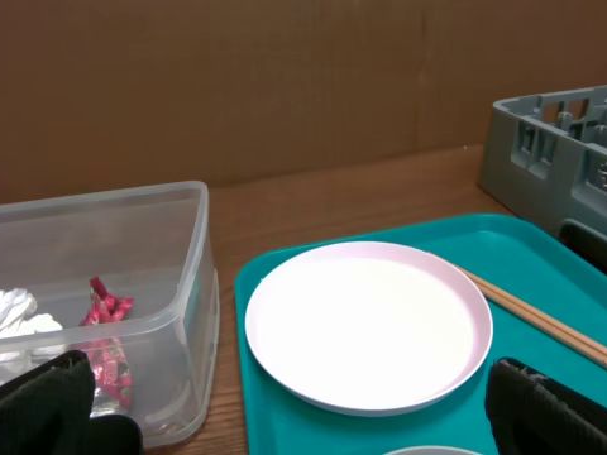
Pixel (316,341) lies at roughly 12.7in from the camera.
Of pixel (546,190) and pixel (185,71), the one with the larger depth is pixel (185,71).
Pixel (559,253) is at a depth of 14.9in.
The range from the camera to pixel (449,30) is 22.6in.
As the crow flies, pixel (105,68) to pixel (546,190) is 20.9in.
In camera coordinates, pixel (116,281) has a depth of 15.7in.
